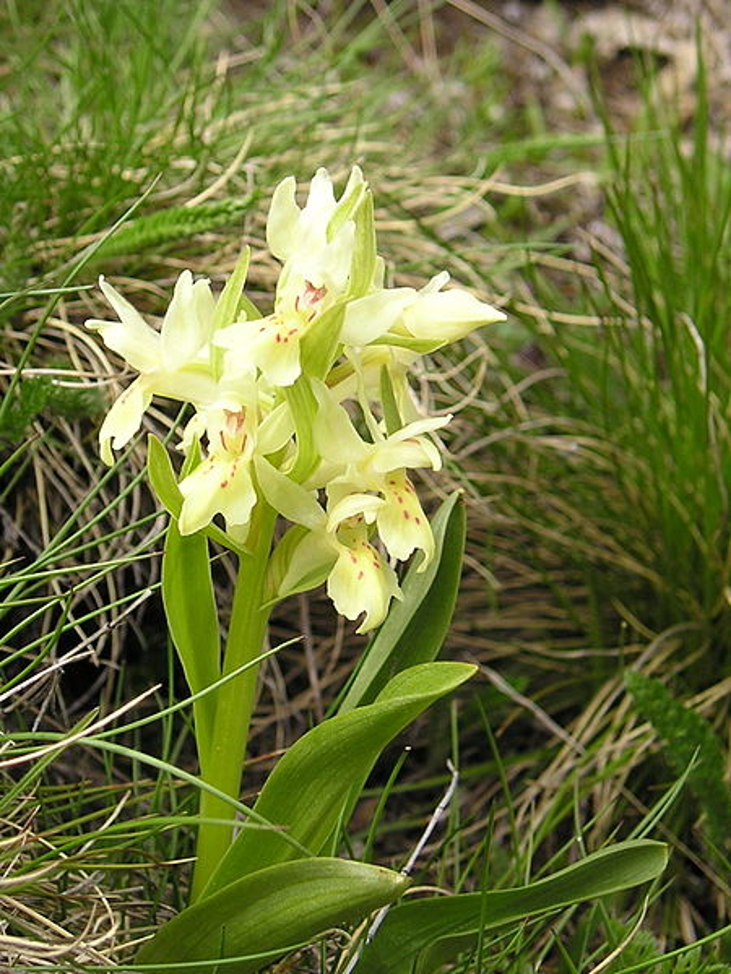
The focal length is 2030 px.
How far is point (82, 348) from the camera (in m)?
0.44
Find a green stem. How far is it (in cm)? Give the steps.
Pixel: (233, 700)
Edges: (194, 901), (265, 505)
Apparent size = sqrt((265 - 194)^2 + (901 - 505)^2) = 402 px
Real size ≈ 6.5 cm
Distance from the camera = focal length * real size / apparent size = 2030 * 6.5 / 402 = 32.8 cm
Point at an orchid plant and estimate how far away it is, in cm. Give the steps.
Pixel: (341, 531)
Edges: (257, 966), (315, 174)
Apparent size = sqrt((315 - 257)^2 + (966 - 174)^2) = 794 px
Real size ≈ 12.2 cm
Distance from the camera = focal length * real size / apparent size = 2030 * 12.2 / 794 = 31.2 cm
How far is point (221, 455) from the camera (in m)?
0.30
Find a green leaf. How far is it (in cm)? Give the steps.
Pixel: (499, 908)
Edges: (356, 969), (665, 849)
Apparent size = sqrt((665 - 356)^2 + (969 - 849)^2) = 331 px
Real size ≈ 5.3 cm
Distance from the camera = focal length * real size / apparent size = 2030 * 5.3 / 331 = 32.5 cm
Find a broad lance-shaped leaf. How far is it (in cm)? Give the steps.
Pixel: (333, 770)
Edges: (203, 893), (463, 663)
Apparent size = sqrt((463 - 203)^2 + (893 - 663)^2) = 347 px
Real size ≈ 5.4 cm
Distance from the camera = focal length * real size / apparent size = 2030 * 5.4 / 347 = 31.6 cm
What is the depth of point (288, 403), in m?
0.31
